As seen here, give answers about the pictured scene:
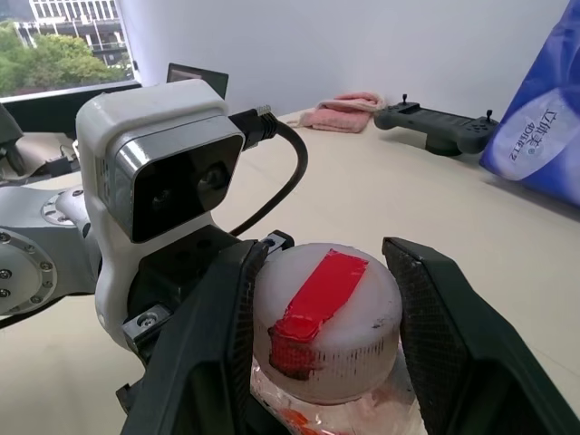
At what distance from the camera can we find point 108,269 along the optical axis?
14.6cm

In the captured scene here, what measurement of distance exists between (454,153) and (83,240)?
0.62 metres

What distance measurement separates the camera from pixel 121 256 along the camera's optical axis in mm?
144

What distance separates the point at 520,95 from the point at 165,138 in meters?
0.55

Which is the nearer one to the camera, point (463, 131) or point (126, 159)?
point (126, 159)

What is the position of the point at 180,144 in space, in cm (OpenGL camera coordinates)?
(-3.3, 2.2, -11.0)

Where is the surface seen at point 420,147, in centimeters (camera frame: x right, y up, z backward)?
(26.0, 13.4, -69.4)

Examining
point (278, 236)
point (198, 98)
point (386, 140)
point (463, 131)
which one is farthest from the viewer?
point (386, 140)

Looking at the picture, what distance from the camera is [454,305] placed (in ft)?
0.21

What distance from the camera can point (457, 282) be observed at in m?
0.07

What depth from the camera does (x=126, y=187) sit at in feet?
0.35

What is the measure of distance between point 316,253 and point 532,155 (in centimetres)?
50.7

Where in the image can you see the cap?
[325,317]

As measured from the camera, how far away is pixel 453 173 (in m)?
0.59

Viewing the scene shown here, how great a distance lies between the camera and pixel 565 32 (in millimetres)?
466

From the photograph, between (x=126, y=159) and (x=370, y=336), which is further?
(x=126, y=159)

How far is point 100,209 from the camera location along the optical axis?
131 mm

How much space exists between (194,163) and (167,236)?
49 mm
